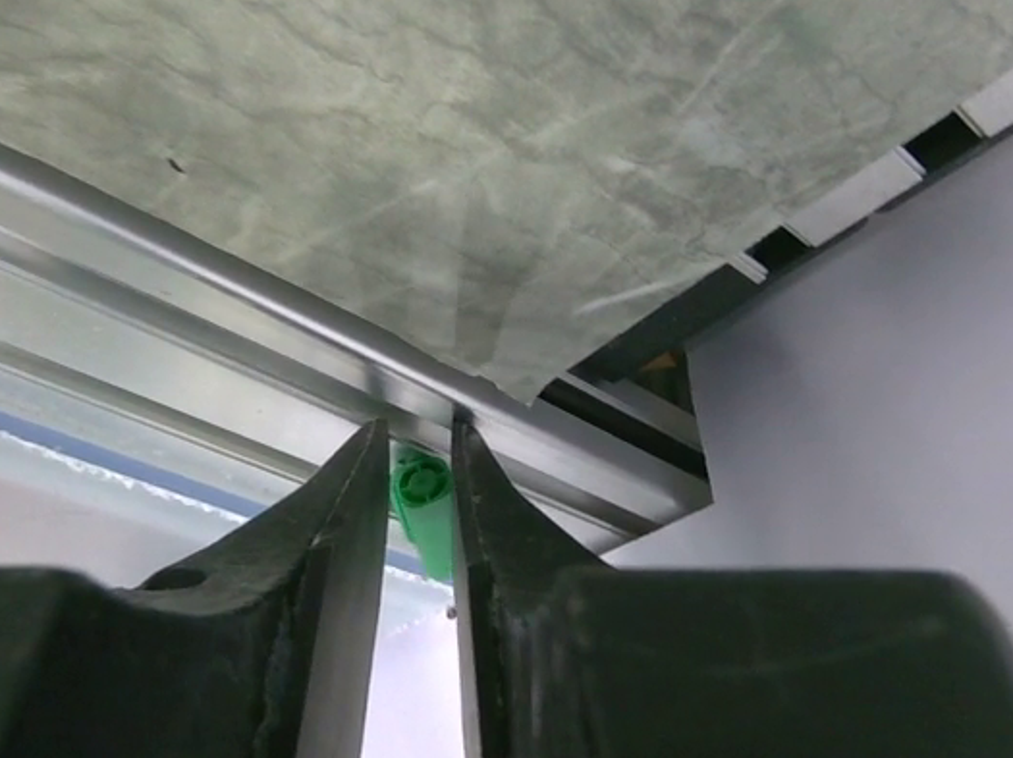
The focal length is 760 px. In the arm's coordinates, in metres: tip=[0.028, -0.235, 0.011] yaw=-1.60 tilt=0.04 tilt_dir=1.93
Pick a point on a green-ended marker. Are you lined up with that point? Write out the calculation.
Green-ended marker: at (419, 475)
Spot straight below the gripper: (415, 427)
Error right in the image ≈ 0.000 m
Error up in the image ≈ -0.013 m
Image right, in the arm's axes = (cos(yaw), sin(yaw)) = (cos(-1.60), sin(-1.60)) = (-0.029, -1.000)
Image up, in the arm's axes = (-sin(yaw), cos(yaw)) = (1.000, -0.029)
Move = error right × image right + error up × image up = 0.000 × (-0.029, -1.000) + (-0.013) × (1.000, -0.029) = (-0.013, 0.000) m
Goal = tip + move = (0.028, -0.235) + (-0.013, 0.000) = (0.015, -0.235) m
Distance to move = √((-0.013)² + 0.000²) = 0.013 m
Lined up (within 0.02 m)? 0.013 < 0.02, so yes
